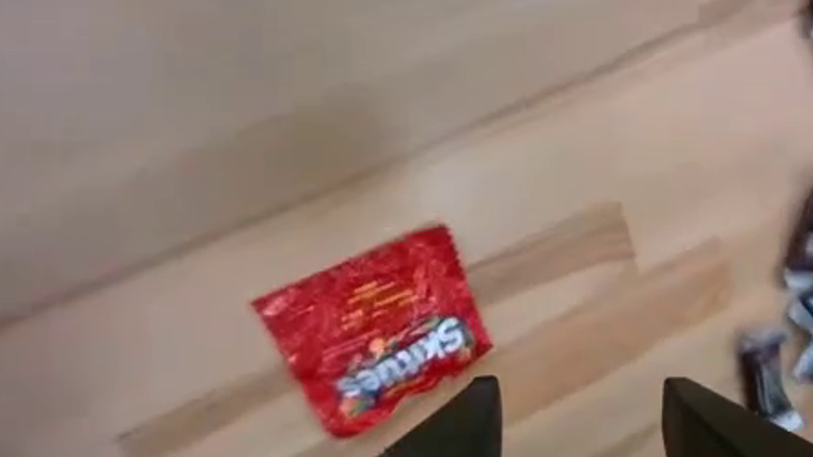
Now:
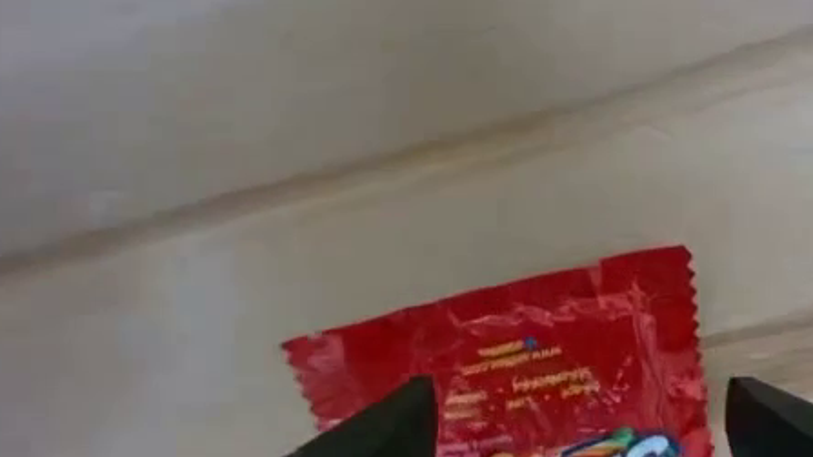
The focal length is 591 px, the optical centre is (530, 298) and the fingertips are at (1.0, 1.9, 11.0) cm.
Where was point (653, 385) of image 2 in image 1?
[444, 293]
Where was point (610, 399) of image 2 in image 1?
[423, 303]
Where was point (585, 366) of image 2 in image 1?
[408, 288]
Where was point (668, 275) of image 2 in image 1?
[439, 239]
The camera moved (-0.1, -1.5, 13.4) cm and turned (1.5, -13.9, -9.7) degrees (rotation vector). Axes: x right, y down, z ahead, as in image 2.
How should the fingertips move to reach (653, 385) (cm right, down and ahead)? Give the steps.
In image 1: (444, 293)
Lens distortion: small
With the camera's turn undone = (444, 293) rotated by (-1.5, 13.9, 9.7) degrees = (588, 306)
Shift in y = 306 - 385 = -79 px
Pixels from centre = 306 - 298 = 8 px
Depth = (focal length * move down - pixels from centre * move ahead) / shift = (591 * (-1.5) - 8 * 13.4) / (-79) = (-886.5 - 107.2) / (-79) = -993.7 / (-79) = 12.6 cm
Right of the camera = (x - centre x) * depth / focal length = (653 - 530) * 12.6 / 591 = 2.6 cm
Down from the camera = (y - centre y) * depth / focal length = (385 - 298) * 12.6 / 591 = 1.9 cm
From the fingertips = (right, down, depth) - fingertips = (2.6, 1.9, 12.6) - (1.0, 1.9, 11.0) = (1.6, 0.0, 1.6) cm
Between the fingers? no
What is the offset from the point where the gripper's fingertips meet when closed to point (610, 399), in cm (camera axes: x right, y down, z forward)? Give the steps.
In image 1: (423, 303)
Lens distortion: small
With the camera's turn undone = (423, 303) rotated by (-1.5, 13.9, 9.7) degrees = (566, 313)
Shift in y = 313 - 399 = -86 px
Pixels from centre = 313 - 298 = 15 px
Depth = (focal length * move down - pixels from centre * move ahead) / shift = (591 * (-1.5) - 15 * 13.4) / (-86) = (-886.5 - 201) / (-86) = -1087.5 / (-86) = 12.6 cm
Right of the camera = (x - centre x) * depth / focal length = (610 - 530) * 12.6 / 591 = 1.7 cm
Down from the camera = (y - centre y) * depth / focal length = (399 - 298) * 12.6 / 591 = 2.2 cm
From the fingertips = (right, down, depth) - fingertips = (1.7, 2.2, 12.6) - (1.0, 1.9, 11.0) = (0.7, 0.3, 1.6) cm
Between the fingers? no
